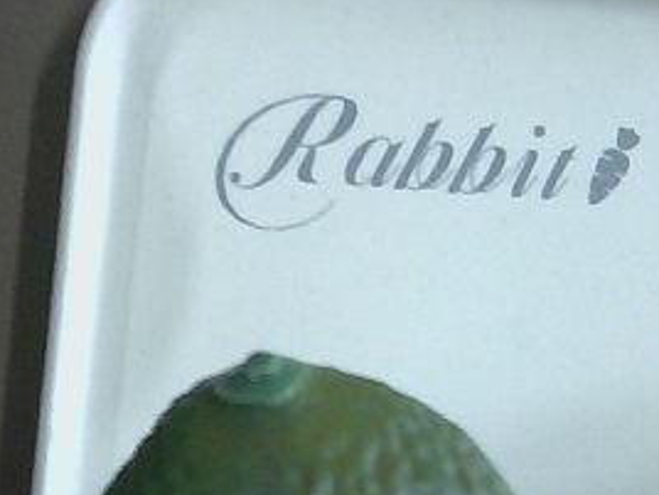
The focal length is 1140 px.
Find the depth of the spot at pixel (416, 461). -> 129 mm
Is the spot at pixel (377, 373) less than 140 mm out from the lens? (yes/no) -> no
what is distance of the spot at pixel (441, 296) to the camera -> 240 mm
Looking at this photo, what's the depth of the spot at pixel (308, 176)? -> 227 mm
How far is it from the spot at pixel (311, 272) over to the spot at pixel (416, 461)? -> 104 mm
Could you check if the spot at pixel (311, 272) is closer to the camera than 510 mm? (yes/no) -> yes
Taking depth into account, what's the distance between the spot at pixel (569, 97) and the spot at pixel (441, 296)? -> 49 mm
Between the spot at pixel (126, 77) and the spot at pixel (308, 176), what's the distance? -> 41 mm
